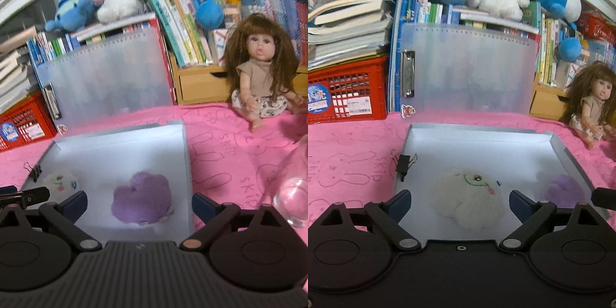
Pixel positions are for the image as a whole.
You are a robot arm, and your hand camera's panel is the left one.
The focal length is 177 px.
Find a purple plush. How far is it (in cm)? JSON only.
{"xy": [142, 198], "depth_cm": 20.7}
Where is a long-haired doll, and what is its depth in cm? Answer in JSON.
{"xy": [262, 71], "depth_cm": 28.5}
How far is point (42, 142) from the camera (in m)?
0.479
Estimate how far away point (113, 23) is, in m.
0.345
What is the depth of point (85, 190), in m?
0.281
